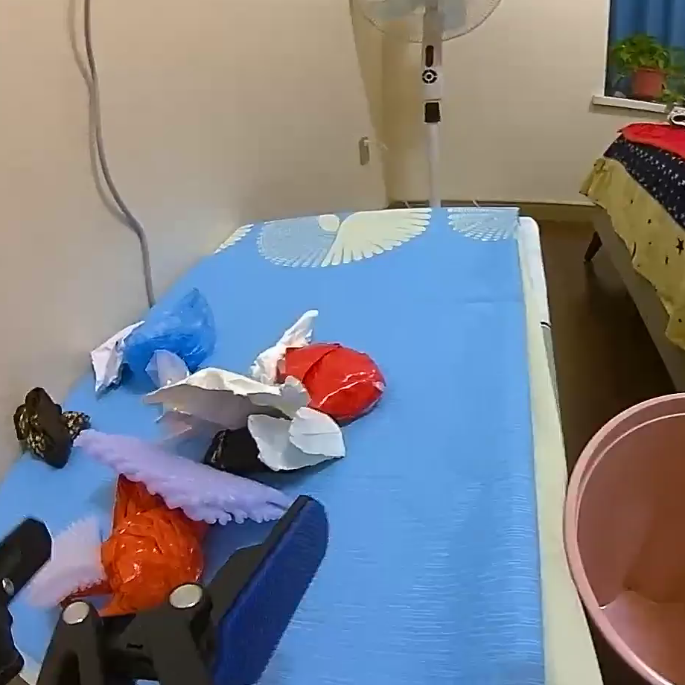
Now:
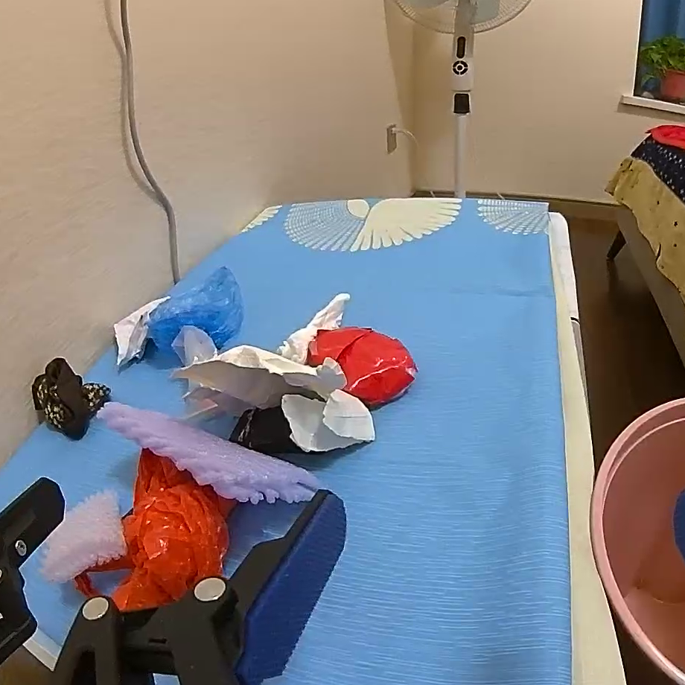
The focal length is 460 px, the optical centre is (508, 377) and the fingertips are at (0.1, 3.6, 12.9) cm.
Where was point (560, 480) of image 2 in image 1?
[529, 488]
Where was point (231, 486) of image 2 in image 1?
[199, 508]
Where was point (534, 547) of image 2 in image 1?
[503, 557]
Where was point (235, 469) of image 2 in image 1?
[203, 491]
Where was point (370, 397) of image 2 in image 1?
[339, 413]
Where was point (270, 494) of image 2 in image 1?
[239, 514]
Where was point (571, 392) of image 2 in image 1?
[541, 398]
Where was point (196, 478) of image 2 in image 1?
[166, 501]
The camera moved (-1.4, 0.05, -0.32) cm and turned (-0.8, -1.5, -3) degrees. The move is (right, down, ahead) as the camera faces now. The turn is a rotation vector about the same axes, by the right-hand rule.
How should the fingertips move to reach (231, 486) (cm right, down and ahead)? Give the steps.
In image 1: (199, 508)
Lens distortion: too large to triangulate
Depth by eye ~ 18.1 cm
Right of the camera ~ -12.8 cm
Down from the camera ~ 5.1 cm
From the fingertips = (right, down, depth) - fingertips = (-12.8, 5.1, 18.1) - (0.1, 3.6, 12.9) = (-12.9, 1.5, 5.2) cm
Between the fingers? no
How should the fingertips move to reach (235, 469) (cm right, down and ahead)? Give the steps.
In image 1: (203, 491)
Lens distortion: too large to triangulate
Depth by eye ~ 18.7 cm
Right of the camera ~ -12.9 cm
Down from the camera ~ 4.4 cm
From the fingertips = (right, down, depth) - fingertips = (-12.9, 4.4, 18.7) - (0.1, 3.6, 12.9) = (-13.0, 0.8, 5.8) cm
Between the fingers? no
